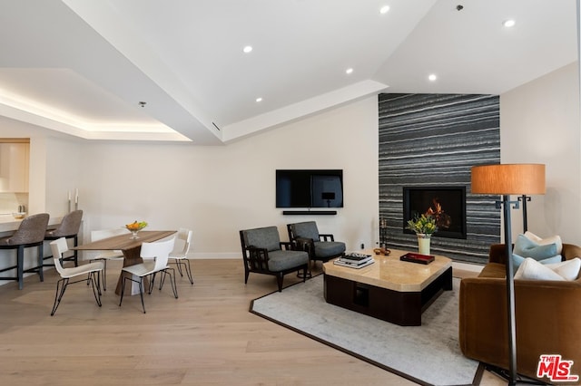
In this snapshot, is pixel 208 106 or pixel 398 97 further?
pixel 398 97

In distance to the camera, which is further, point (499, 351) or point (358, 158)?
point (358, 158)

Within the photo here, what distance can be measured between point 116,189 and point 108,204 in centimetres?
34

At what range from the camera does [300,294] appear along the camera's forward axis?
360 centimetres

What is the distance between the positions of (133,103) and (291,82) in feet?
7.31

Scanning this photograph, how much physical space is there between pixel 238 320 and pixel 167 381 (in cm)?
98

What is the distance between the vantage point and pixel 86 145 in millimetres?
5598

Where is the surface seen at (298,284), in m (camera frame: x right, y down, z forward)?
(0.12, 1.38, 4.01)

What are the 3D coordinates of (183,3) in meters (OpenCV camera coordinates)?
(-0.84, -1.49, 2.10)

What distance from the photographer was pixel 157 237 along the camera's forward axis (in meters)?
3.92

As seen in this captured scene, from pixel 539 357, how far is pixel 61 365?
3664 millimetres

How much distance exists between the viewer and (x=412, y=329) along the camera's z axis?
105 inches

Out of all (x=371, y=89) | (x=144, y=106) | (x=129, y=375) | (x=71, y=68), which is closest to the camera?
(x=129, y=375)

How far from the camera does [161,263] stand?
3.28 meters

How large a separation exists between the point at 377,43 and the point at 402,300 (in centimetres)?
326

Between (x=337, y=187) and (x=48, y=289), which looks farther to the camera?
(x=337, y=187)

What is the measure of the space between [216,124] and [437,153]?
4.17 meters

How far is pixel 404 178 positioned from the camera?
17.6 feet

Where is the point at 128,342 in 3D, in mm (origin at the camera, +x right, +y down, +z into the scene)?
(-1510, 1392, 2494)

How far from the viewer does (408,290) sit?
2730 mm

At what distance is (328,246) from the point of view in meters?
4.56

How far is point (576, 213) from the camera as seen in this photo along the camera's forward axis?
11.2ft

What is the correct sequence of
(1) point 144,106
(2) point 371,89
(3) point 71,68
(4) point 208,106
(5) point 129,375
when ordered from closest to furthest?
(5) point 129,375
(3) point 71,68
(1) point 144,106
(4) point 208,106
(2) point 371,89
